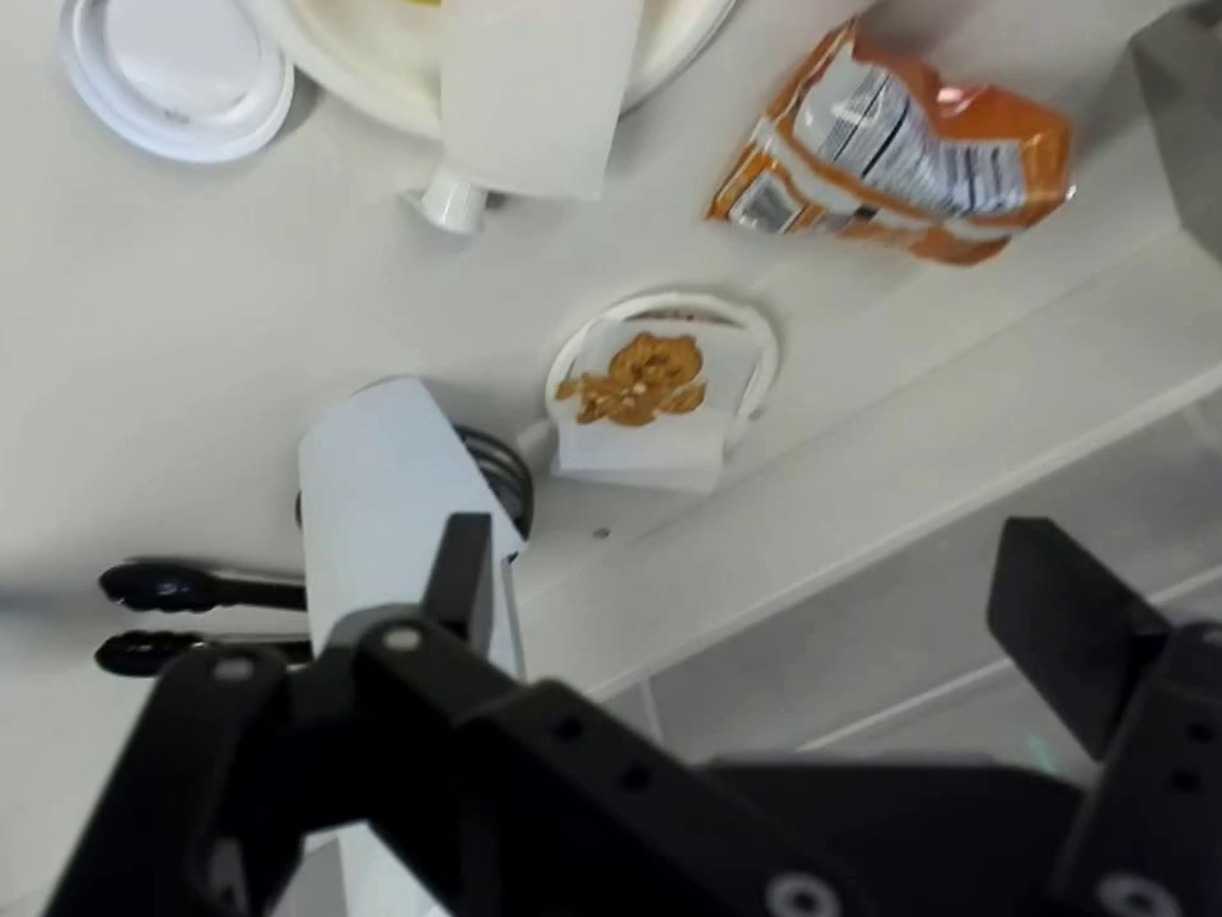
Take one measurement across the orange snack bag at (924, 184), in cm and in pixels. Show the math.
Real size ≈ 13.9 cm
Edges: (767, 112), (1023, 229)
Apparent size = √((1023 - 767)² + (229 - 112)²) = 281 px
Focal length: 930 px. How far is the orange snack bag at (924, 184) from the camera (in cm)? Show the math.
Depth = focal length · real size / apparent size = 930 · 13.9 / 281 = 46.0 cm
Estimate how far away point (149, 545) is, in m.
0.659
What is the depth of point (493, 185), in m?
0.455
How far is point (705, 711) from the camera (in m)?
0.651
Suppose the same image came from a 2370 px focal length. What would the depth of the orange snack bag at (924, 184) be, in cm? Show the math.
Depth = focal length · real size / apparent size = 2370 · 13.9 / 281 = 117.2 cm
